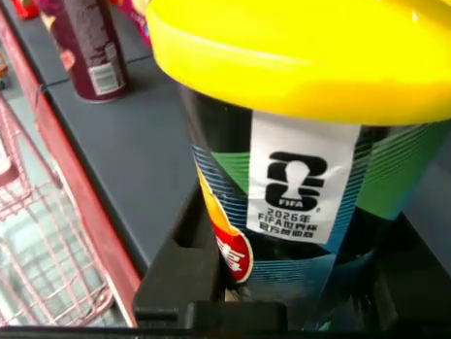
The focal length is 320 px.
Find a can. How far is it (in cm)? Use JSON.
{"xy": [77, 18], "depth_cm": 29.8}
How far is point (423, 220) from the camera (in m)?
0.280
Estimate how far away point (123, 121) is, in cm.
35.0
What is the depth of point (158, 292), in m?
0.073
